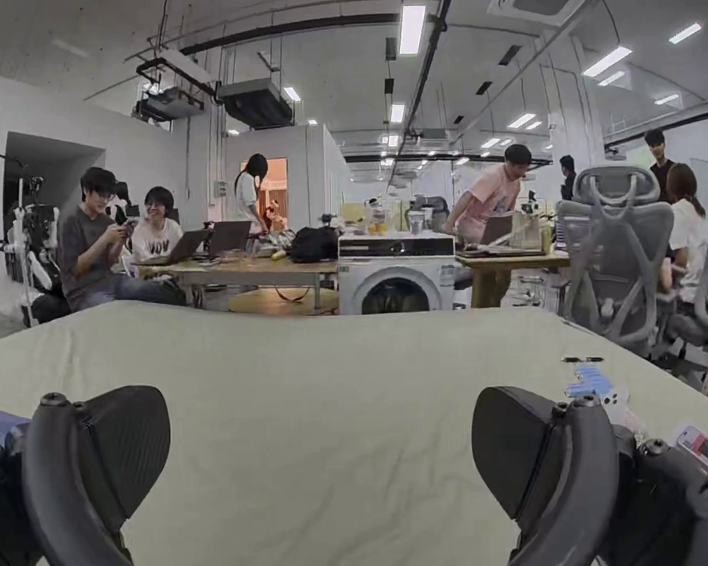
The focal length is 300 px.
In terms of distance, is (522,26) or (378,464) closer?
(378,464)

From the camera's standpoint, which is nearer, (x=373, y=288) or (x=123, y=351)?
(x=123, y=351)

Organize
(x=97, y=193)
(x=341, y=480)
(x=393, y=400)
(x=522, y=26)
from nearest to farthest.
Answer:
(x=341, y=480)
(x=393, y=400)
(x=97, y=193)
(x=522, y=26)

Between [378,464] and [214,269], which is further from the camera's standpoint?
[214,269]

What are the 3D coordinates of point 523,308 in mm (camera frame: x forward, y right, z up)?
(1191, 738, -124)

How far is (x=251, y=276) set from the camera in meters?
1.34

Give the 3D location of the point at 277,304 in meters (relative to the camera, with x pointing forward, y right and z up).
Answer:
(1.862, -0.482, -0.141)

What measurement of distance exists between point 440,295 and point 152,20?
6870 millimetres

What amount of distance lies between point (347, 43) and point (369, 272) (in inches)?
254.81

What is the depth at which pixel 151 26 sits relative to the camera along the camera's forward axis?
347.8 centimetres

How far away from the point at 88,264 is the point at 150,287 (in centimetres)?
41.1

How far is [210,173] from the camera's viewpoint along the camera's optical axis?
18.351 feet

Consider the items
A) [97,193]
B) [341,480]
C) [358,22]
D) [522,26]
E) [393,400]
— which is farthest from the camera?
[522,26]

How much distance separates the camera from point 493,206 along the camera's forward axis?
7.316 feet

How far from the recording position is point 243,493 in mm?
339

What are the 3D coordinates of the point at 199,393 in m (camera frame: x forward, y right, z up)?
(0.576, -0.328, -0.251)

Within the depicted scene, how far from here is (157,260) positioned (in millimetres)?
1370

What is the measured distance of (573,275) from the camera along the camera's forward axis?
1.13 m

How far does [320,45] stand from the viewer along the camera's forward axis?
5305mm

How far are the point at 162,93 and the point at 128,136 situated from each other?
1072mm

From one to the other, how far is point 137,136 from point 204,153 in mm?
1534

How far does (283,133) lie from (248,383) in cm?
655.6

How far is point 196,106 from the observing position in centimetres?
482.2
